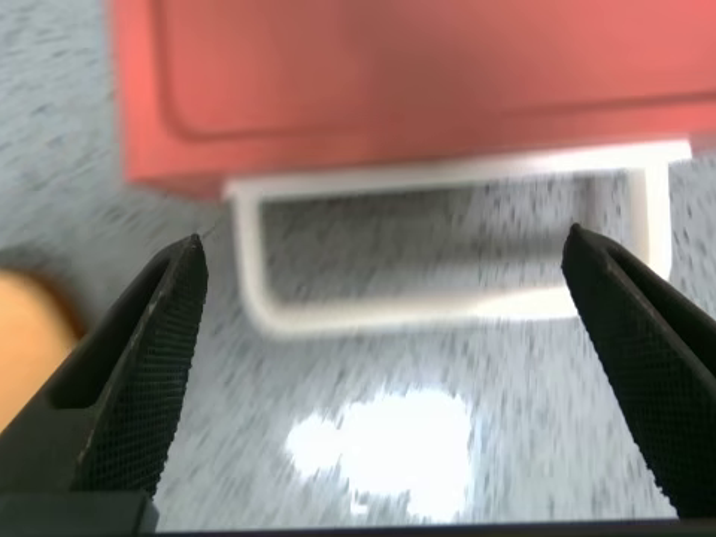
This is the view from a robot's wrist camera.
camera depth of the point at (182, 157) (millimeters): 126
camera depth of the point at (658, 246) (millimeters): 167
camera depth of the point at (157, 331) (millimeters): 89
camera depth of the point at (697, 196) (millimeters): 212
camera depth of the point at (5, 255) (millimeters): 203
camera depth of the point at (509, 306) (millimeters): 167
